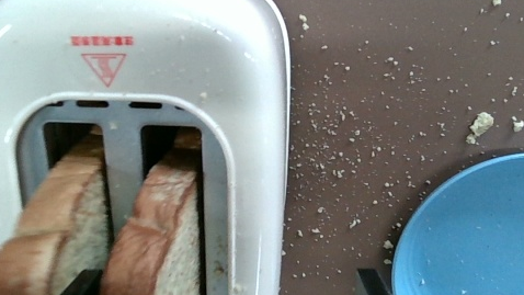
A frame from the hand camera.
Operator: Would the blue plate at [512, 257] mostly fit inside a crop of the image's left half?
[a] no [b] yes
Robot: [a]
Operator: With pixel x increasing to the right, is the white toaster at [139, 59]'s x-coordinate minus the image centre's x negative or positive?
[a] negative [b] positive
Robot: [a]
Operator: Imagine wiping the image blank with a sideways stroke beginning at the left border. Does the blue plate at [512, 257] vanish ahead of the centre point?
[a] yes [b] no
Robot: [b]
